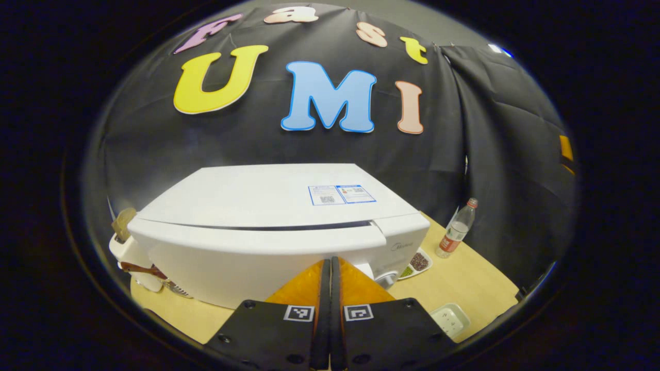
Question: What's the z-distance of the surface at (450, 92) from the camera?
Answer: That's 58.2 centimetres.

Question: Assess if the surface at (393, 208) is at a larger distance from the camera than the surface at (237, 185). Return a boolean.
Answer: False

Question: Can you tell how much farther the camera is from the surface at (280, 182) than from the surface at (331, 207)?
Answer: About 6.7 centimetres further away.

Question: For this image, determine the depth of the surface at (309, 108).
Answer: Somewhere near 49.5 centimetres.

Question: How far off is the surface at (438, 275) from whoever took this picture?
Answer: Close to 33.5 centimetres.

Question: Can you measure the surface at (331, 207) to the surface at (438, 275)?
Answer: Roughly 42.4 centimetres.

Question: What is the direct line distance between the surface at (280, 182) and the surface at (237, 185)?
Answer: Straight line: 7.4 centimetres.

